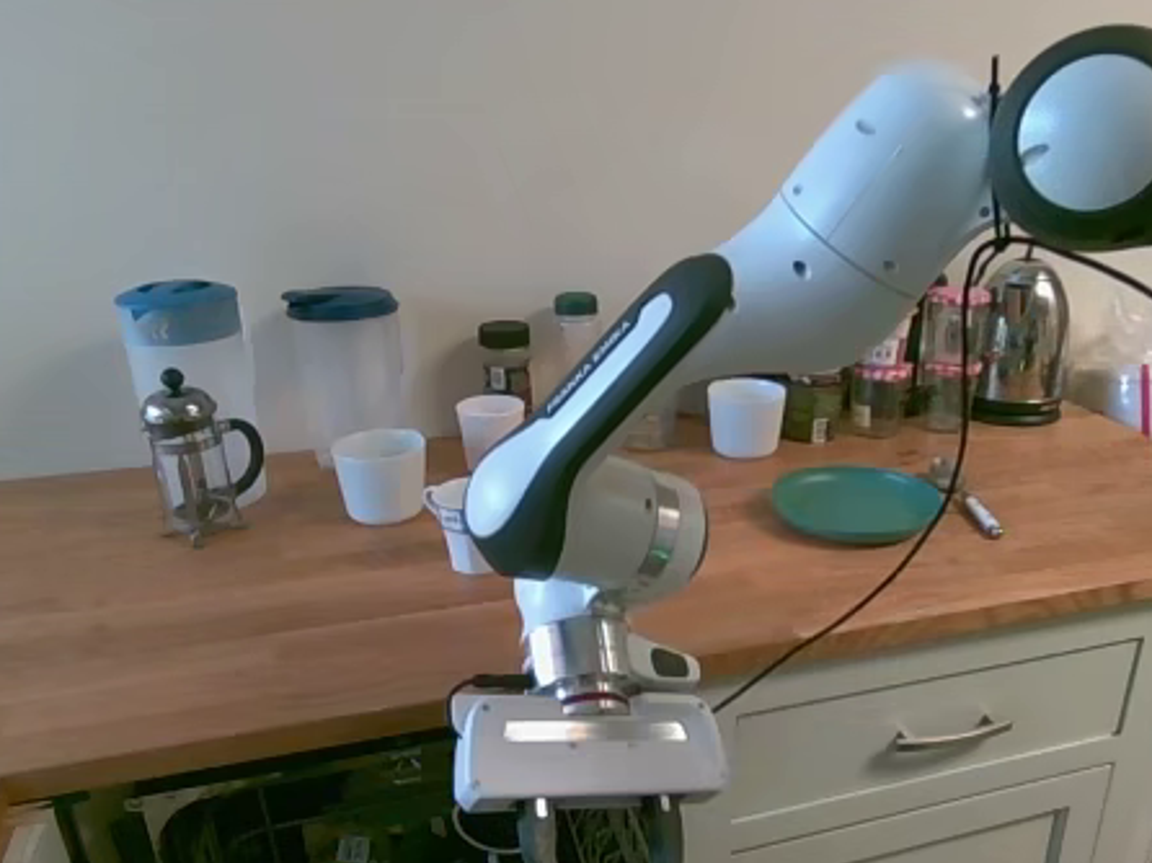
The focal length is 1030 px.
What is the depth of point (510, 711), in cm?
71.9
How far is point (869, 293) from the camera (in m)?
0.602
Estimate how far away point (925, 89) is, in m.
0.568
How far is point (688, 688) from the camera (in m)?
0.775
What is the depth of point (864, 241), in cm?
59.1
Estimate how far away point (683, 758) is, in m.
0.751
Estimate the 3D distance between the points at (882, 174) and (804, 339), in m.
0.102
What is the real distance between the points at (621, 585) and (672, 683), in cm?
9.5
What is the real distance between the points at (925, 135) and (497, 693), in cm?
45.0
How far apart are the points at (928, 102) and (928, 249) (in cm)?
7.9
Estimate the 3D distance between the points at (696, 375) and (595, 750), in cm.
27.7
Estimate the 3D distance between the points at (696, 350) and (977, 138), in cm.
19.4
